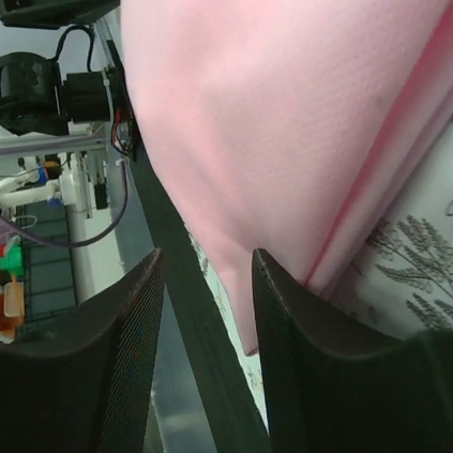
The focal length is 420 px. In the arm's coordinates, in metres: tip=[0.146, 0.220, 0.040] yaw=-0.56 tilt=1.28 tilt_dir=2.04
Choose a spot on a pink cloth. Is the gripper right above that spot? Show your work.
Pink cloth: at (300, 69)
Spot straight below the gripper: (244, 251)
Error right in the picture ≈ 0.038 m
Error up in the picture ≈ 0.065 m
Picture right, in the arm's axes = (cos(yaw), sin(yaw)) = (cos(-0.56), sin(-0.56)) = (0.847, -0.531)
Picture up, in the arm's axes = (-sin(yaw), cos(yaw)) = (0.531, 0.847)
Move = error right · picture right + error up · picture up = 0.038 · (0.847, -0.531) + 0.065 · (0.531, 0.847) = (0.067, 0.035) m
Goal = tip + move = (0.146, 0.220) + (0.067, 0.035) = (0.213, 0.255) m
Distance to move = √(0.067² + 0.035²) = 0.076 m
Lined up (within 0.02 m)? 0.076 ≥ 0.02, so no
